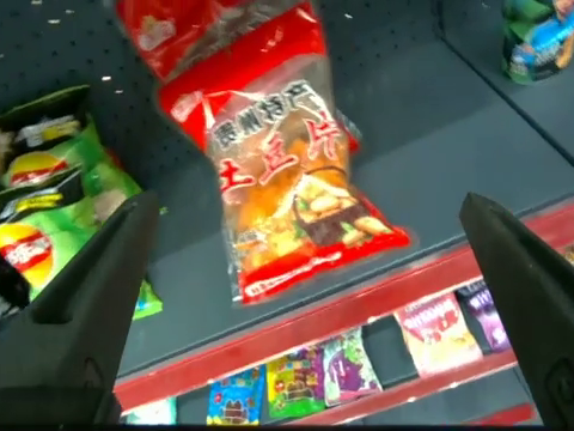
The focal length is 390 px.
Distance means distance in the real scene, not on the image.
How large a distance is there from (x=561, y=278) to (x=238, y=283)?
35.0 centimetres

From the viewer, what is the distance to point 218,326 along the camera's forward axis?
16.37 inches

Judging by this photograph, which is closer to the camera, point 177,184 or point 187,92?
point 187,92

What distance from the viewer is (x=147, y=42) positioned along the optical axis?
0.438 m

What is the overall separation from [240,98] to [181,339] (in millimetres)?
259

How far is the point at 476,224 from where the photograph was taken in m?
0.118

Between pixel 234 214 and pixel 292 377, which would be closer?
pixel 234 214

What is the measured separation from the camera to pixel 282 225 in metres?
0.384

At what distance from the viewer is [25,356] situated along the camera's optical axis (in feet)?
0.227

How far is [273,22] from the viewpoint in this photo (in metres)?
0.408

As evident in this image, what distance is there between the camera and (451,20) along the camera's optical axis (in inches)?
20.50

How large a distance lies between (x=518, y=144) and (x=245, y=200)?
0.278 m

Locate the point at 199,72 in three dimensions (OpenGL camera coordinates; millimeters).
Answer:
(-92, 149, -418)

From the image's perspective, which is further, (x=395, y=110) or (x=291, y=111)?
(x=395, y=110)

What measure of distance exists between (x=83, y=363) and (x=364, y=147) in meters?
0.433

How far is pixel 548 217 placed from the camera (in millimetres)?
353

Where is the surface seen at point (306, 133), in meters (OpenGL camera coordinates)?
(0.018, 0.078, -0.386)

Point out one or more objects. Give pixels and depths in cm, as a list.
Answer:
- red snack bag (284, 180): 38.5 cm
